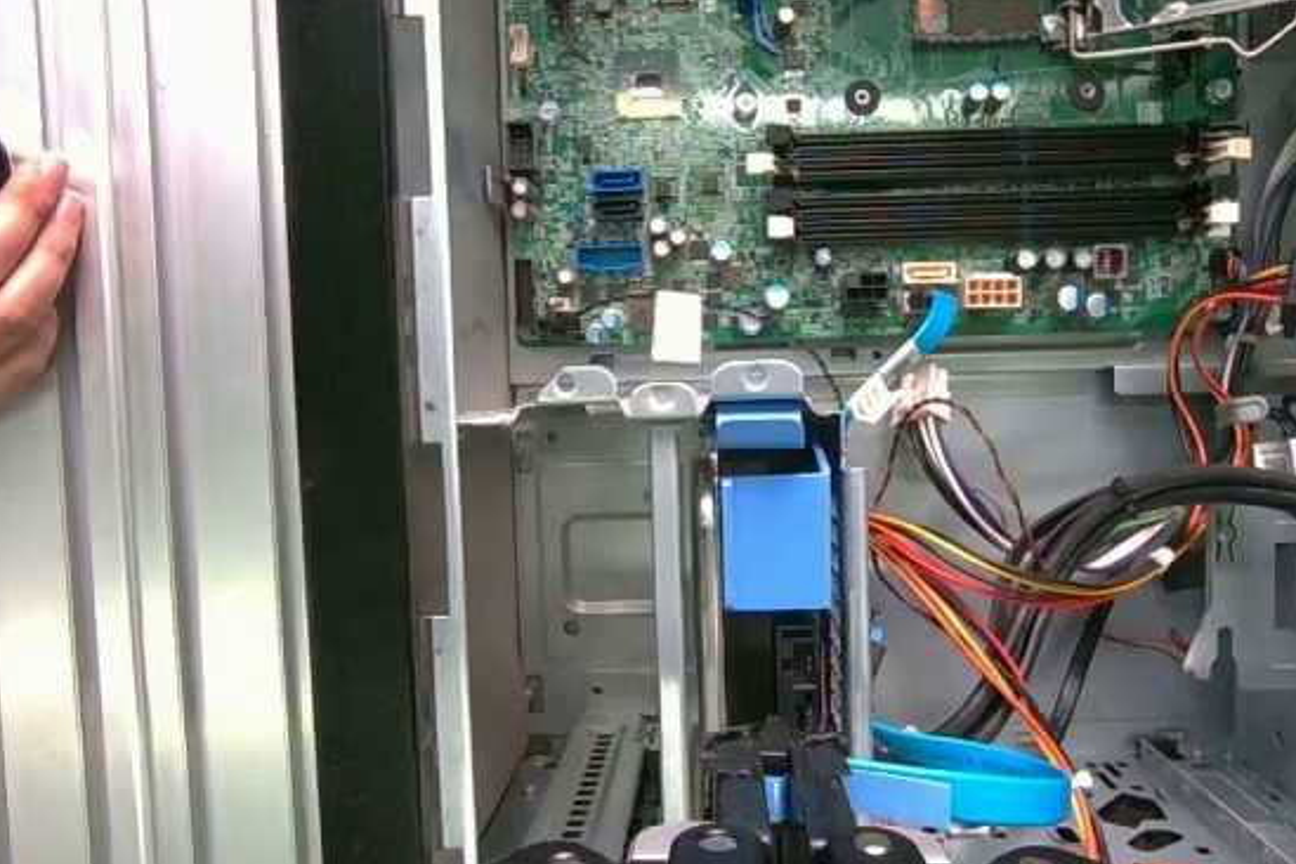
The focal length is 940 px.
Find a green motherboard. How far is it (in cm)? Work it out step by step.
Pixel: (801, 105)
Edges: (506, 105), (1235, 105)
Apparent span = 1235 - 506 = 729 px
Real span ~ 24.4 cm
Depth = focal length * real span / apparent span = 940 * 24.4 / 729 = 31.5 cm
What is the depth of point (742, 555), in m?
0.18
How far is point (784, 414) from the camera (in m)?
0.18
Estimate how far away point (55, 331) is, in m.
0.33
